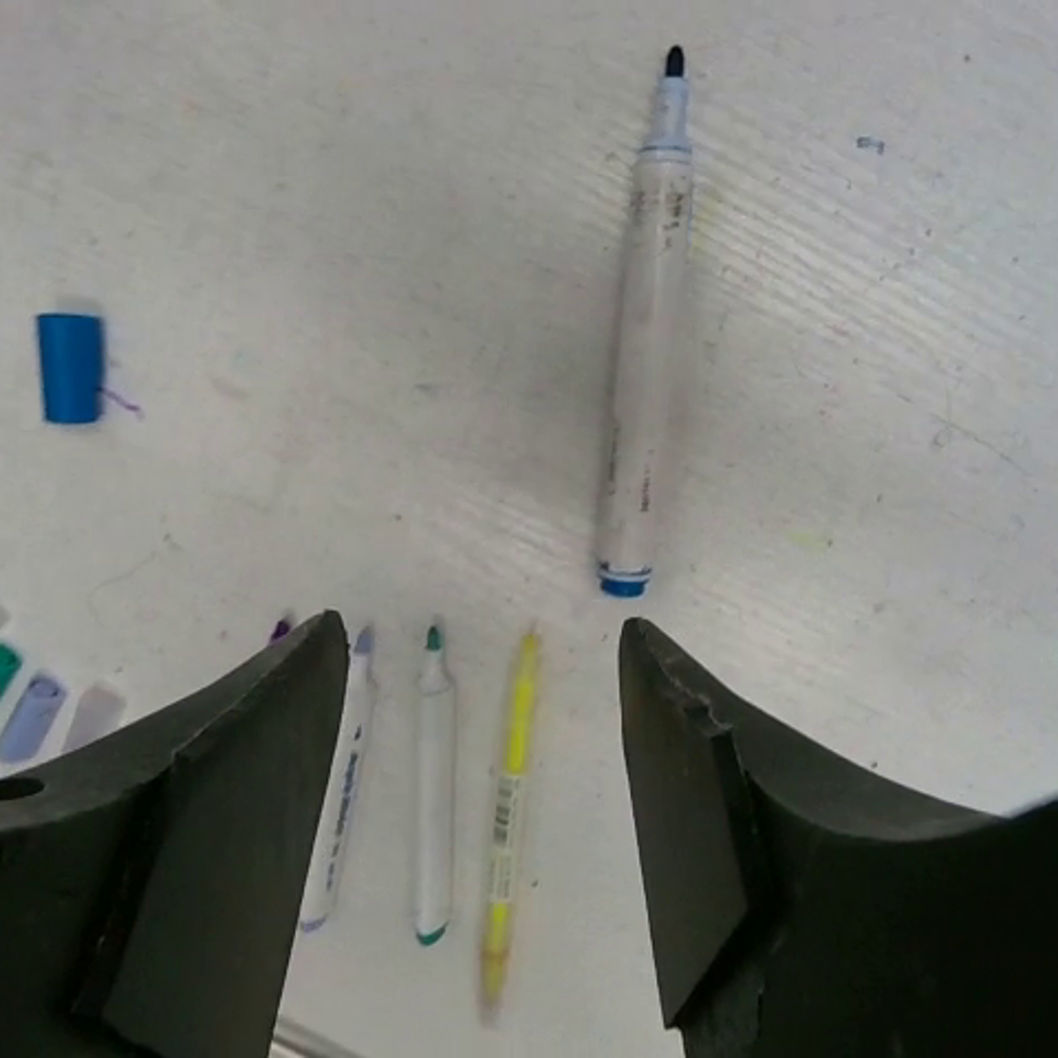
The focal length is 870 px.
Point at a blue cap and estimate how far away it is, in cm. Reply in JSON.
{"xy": [71, 340], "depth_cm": 24.4}
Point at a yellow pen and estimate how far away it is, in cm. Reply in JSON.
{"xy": [527, 662], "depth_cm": 25.9}
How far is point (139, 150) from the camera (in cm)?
23.8
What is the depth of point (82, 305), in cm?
25.2
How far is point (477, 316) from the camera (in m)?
0.237
